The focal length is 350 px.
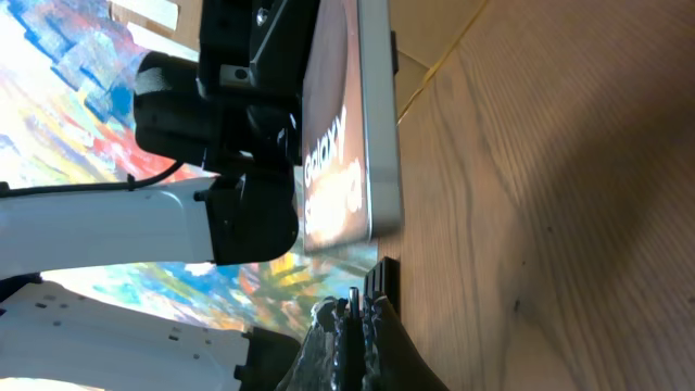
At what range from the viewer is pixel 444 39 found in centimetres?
63.2

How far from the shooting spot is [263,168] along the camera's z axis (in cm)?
25.8

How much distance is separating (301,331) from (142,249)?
52.46 inches

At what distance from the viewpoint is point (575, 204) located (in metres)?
0.269

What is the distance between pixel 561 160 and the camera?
29.7 cm

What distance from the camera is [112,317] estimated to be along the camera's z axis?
0.968 feet

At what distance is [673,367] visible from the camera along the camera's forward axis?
178 mm

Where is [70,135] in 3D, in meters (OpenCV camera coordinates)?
(-0.710, -0.152, 0.904)

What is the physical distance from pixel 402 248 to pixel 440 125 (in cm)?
20.2

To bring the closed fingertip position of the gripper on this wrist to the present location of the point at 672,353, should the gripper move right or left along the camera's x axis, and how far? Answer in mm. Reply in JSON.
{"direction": "right", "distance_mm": 169}

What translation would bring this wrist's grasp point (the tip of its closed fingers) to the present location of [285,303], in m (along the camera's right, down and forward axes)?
(-0.227, 0.388, 1.264)

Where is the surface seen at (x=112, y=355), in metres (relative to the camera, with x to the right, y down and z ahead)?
(-0.183, 0.128, 0.276)

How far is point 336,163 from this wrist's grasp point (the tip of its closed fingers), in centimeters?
4.5

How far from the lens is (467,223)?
1.272ft

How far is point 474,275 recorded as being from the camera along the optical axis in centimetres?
34.3

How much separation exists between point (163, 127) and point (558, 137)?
0.322 m

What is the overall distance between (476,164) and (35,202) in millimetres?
410

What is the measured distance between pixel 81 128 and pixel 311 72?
0.996 metres

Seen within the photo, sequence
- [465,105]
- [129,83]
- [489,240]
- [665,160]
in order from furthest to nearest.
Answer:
[129,83] → [465,105] → [489,240] → [665,160]

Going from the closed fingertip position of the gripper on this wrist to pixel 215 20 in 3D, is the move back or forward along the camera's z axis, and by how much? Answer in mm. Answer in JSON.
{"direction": "forward", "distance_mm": 76}

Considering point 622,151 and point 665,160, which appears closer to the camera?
point 665,160

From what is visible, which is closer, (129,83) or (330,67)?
(330,67)

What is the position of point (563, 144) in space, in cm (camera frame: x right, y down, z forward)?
(19.1, -4.3, 30.5)

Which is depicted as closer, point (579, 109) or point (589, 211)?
point (589, 211)

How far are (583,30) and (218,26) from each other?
0.344 m

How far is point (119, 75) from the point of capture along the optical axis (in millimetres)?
787

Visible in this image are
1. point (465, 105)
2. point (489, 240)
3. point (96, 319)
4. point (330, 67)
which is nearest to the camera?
point (330, 67)
